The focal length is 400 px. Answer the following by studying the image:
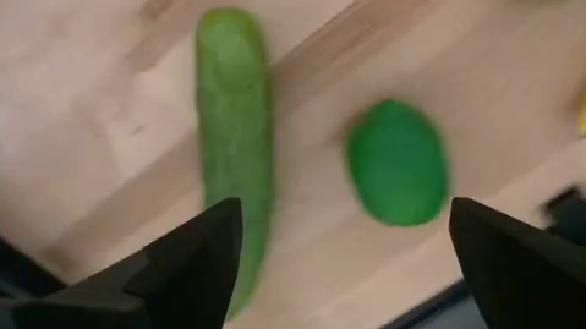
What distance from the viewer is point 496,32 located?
0.19 meters

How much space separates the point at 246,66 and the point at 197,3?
0.146 ft

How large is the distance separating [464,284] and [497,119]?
0.11 metres

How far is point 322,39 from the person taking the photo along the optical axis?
0.18 meters

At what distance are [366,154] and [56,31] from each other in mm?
150

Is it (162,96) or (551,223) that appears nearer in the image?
(162,96)

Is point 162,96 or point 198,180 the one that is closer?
point 162,96

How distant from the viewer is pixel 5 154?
0.20 m

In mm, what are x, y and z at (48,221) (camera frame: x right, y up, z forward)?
(-135, -32, 223)

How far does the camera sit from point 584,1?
0.18 metres

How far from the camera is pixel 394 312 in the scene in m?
0.27

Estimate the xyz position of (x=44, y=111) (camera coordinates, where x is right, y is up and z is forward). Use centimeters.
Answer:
(-12.1, 2.6, 19.5)

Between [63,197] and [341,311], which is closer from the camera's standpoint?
[63,197]

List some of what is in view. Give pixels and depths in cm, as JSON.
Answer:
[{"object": "small lime", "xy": [398, 162], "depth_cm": 17.1}, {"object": "cucumber", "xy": [236, 143], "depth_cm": 16.9}]

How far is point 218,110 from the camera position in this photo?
0.536 feet

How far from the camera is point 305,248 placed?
0.24m

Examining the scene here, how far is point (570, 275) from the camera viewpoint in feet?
0.20

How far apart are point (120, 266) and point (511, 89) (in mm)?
202
